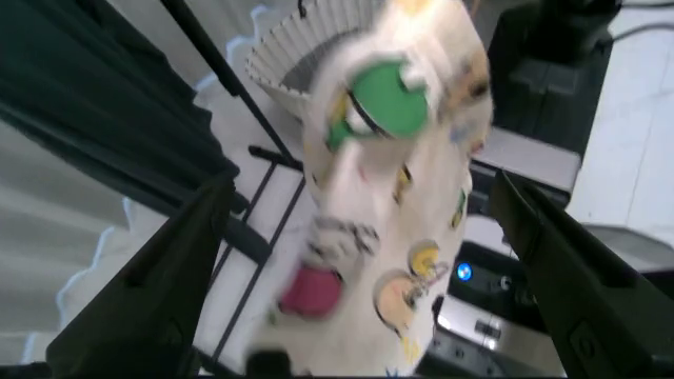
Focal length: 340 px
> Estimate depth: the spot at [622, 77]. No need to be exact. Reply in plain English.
In camera coordinates, the spot at [622, 77] has a depth of 109 cm.
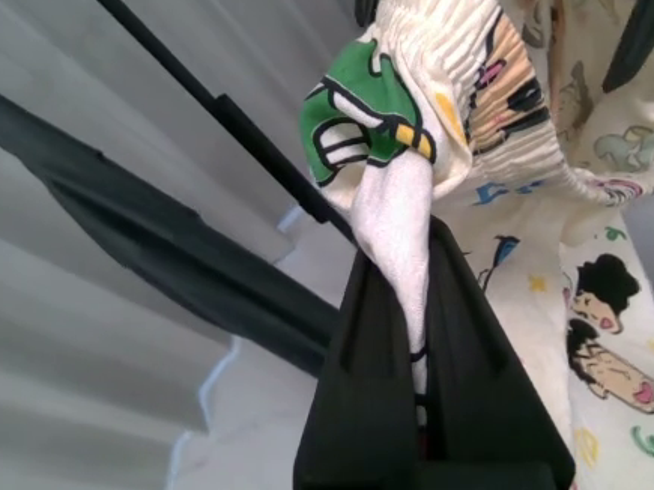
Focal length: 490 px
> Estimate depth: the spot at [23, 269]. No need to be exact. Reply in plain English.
In camera coordinates, the spot at [23, 269] has a depth of 108 cm.
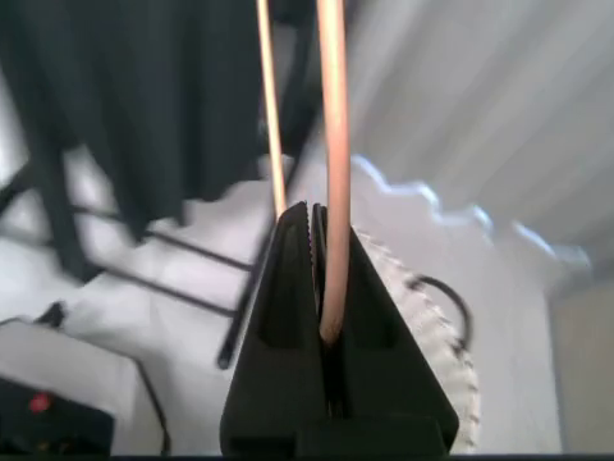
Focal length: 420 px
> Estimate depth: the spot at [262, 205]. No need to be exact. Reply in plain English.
In camera coordinates, the spot at [262, 205] has a depth of 130 cm.
